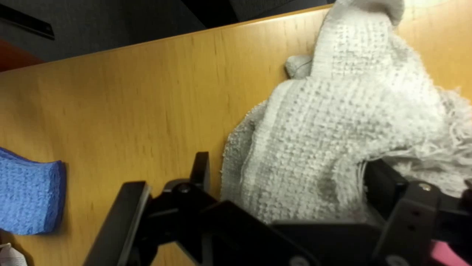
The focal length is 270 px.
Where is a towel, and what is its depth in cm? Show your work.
Location: (33, 179)
Edges: (33, 161), (33, 234)
Apparent span = 234 - 161 = 73 px
Actual span ≈ 6.5 cm
Depth = focal length · actual span / apparent span = 270 · 6.5 / 73 = 24.0 cm
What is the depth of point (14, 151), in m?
0.269
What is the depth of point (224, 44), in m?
0.225
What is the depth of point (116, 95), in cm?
24.6
